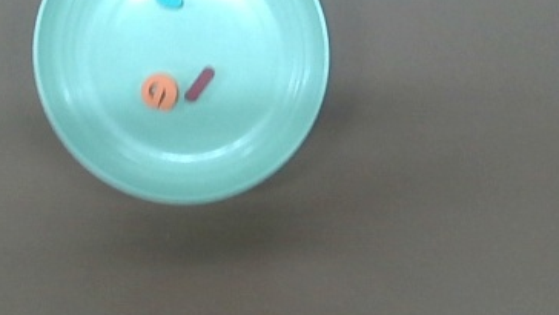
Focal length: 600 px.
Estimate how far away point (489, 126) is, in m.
0.431
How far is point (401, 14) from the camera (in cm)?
41.3
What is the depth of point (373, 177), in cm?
44.0
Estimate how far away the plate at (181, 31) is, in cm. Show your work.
Physical span ≈ 19.5 cm
Edge pixels: (34, 53), (327, 53)
Span in the image = 327 - 34 = 293 px
Distance = focal length · physical span / span in the image = 600 · 19.5 / 293 = 39.9 cm
